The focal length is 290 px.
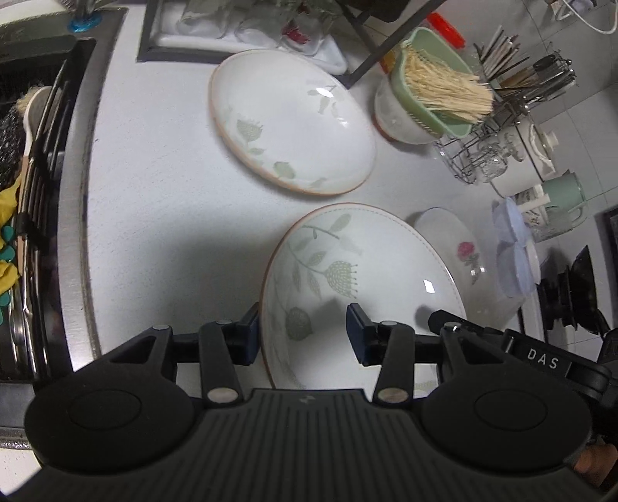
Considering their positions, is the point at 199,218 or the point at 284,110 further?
the point at 284,110

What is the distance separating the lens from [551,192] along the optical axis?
2.450 feet

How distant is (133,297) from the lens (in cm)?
16.6

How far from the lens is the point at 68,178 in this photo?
15.6cm

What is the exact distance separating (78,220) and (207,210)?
102 mm

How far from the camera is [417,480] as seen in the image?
0.034 metres

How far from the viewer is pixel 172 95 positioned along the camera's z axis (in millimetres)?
223

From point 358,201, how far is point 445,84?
0.193 m

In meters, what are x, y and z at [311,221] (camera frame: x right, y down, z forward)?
(0.001, -0.014, 0.184)

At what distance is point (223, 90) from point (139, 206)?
127 mm

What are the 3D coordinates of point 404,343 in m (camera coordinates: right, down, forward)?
(0.032, 0.033, 0.088)

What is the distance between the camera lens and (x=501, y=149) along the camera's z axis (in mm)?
423

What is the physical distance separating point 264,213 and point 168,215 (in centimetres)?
7.9

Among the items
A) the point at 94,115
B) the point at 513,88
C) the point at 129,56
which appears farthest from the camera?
the point at 513,88

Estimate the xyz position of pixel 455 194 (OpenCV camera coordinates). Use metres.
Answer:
(0.253, -0.084, 0.452)

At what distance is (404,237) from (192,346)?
174 mm

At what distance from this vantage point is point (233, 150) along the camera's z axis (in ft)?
0.690

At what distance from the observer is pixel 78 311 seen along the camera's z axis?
141mm

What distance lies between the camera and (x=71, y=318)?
0.136m

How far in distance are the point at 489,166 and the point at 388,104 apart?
274mm

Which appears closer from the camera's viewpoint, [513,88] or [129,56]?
[129,56]

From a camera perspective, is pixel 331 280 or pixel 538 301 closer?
pixel 331 280

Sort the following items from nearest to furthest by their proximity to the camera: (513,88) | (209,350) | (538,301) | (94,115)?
(209,350) → (94,115) → (513,88) → (538,301)
